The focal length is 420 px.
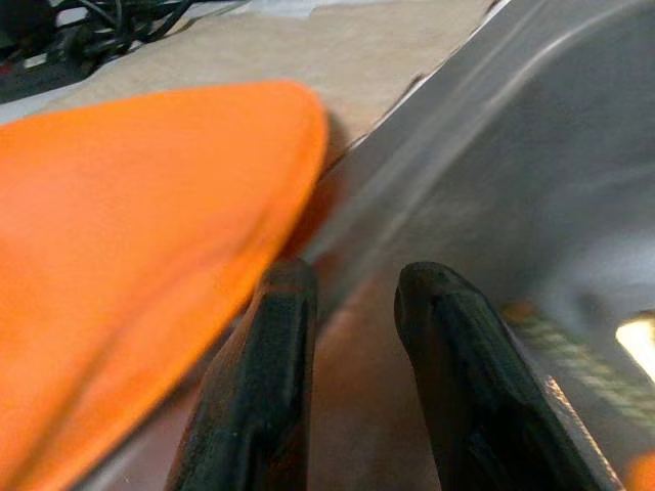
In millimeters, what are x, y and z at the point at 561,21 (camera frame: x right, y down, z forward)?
(117, -109, 204)

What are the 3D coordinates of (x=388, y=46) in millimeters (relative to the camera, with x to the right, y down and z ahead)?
(35, -109, 232)

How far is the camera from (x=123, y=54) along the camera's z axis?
41.9 cm

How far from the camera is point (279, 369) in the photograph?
60mm

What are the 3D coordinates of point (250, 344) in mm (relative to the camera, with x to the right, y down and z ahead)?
(-12, 16, 64)

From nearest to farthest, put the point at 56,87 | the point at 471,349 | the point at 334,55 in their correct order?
the point at 471,349, the point at 334,55, the point at 56,87

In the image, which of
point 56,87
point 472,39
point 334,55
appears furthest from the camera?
point 56,87

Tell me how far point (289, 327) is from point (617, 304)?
280 mm

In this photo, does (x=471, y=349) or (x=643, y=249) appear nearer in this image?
(x=471, y=349)

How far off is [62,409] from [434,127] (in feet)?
0.507

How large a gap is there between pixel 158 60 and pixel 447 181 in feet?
1.033

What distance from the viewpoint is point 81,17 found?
0.436 meters

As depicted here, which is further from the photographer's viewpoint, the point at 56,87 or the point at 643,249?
the point at 56,87

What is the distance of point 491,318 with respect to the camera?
2.76 inches

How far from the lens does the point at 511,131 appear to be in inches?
7.22

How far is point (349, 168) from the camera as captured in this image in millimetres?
158

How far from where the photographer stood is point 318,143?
159mm

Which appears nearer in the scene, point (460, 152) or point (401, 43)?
point (460, 152)

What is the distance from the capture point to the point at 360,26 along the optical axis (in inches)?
10.61

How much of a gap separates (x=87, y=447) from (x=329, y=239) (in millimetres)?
82

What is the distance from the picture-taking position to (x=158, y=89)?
0.981 feet

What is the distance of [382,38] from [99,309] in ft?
0.697

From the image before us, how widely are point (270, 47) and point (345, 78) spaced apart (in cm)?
10.3
